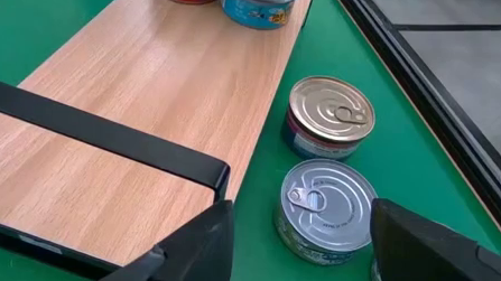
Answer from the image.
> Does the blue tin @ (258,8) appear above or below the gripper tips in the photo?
above
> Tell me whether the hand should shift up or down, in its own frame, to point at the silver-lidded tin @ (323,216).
down
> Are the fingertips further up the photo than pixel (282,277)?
yes
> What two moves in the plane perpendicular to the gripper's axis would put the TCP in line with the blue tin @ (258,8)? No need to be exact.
left: 17 millimetres / up: 67 millimetres
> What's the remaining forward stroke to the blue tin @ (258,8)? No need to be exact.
322 millimetres
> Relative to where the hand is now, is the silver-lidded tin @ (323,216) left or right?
right
